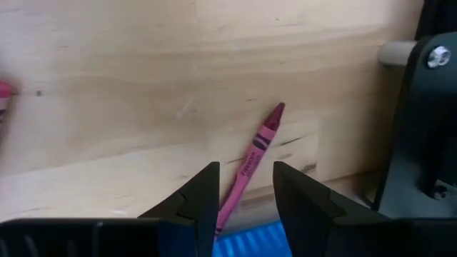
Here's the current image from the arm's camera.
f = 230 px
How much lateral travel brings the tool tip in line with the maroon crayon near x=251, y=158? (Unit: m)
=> 0.003 to the right
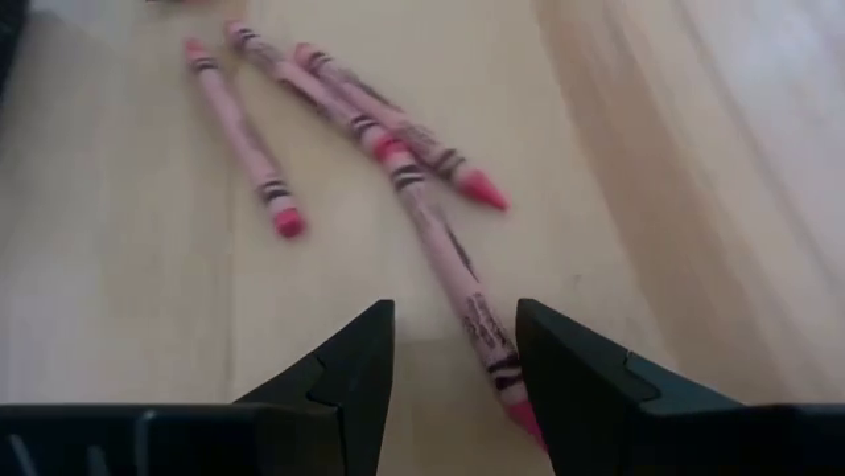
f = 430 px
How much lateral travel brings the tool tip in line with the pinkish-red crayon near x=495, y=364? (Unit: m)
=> 0.009 to the right
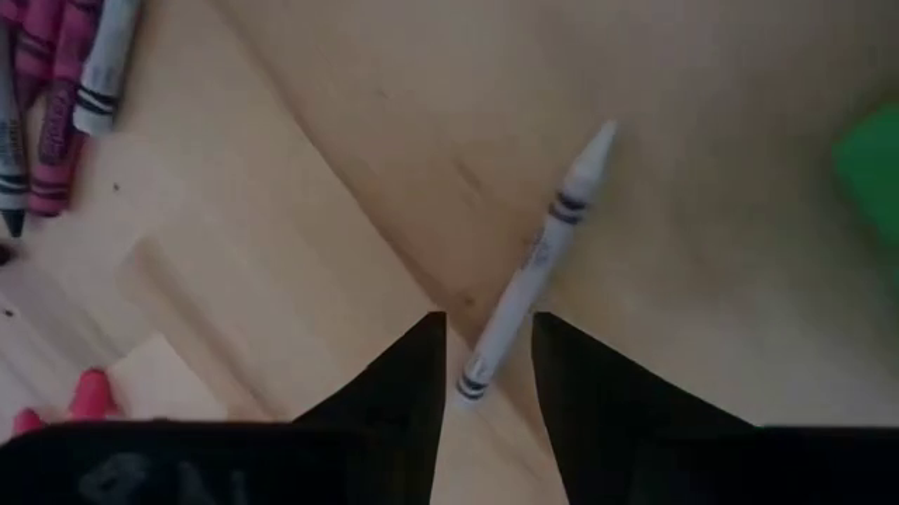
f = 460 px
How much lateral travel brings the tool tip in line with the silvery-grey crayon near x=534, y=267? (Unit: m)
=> 0.012 to the right
